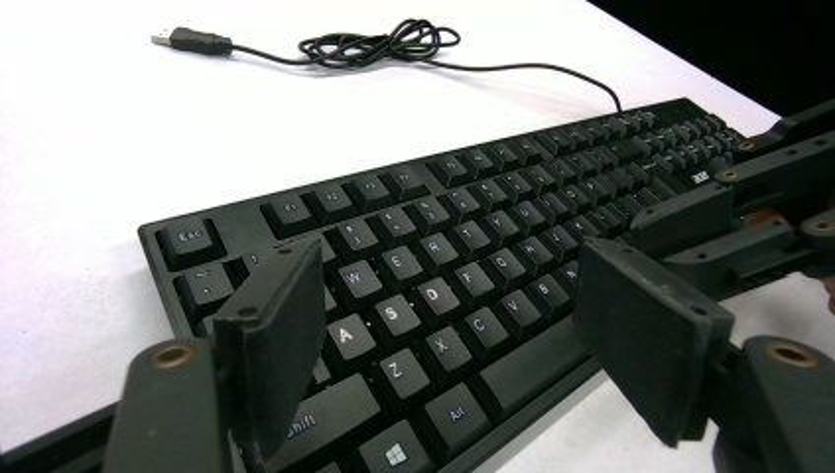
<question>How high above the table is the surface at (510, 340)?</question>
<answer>1.8 cm.</answer>
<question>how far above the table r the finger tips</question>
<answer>6.7 cm.</answer>
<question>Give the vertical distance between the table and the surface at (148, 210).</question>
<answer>0.0 cm.</answer>
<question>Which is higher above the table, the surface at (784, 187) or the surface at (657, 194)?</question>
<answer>The surface at (784, 187).</answer>
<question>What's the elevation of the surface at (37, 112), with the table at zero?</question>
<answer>0.0 cm.</answer>
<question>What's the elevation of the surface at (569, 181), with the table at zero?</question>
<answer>2.0 cm.</answer>
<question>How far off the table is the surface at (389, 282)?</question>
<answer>1.9 cm.</answer>
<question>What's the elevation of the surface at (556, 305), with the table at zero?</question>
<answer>2.1 cm.</answer>
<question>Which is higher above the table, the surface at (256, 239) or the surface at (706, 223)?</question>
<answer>The surface at (706, 223).</answer>
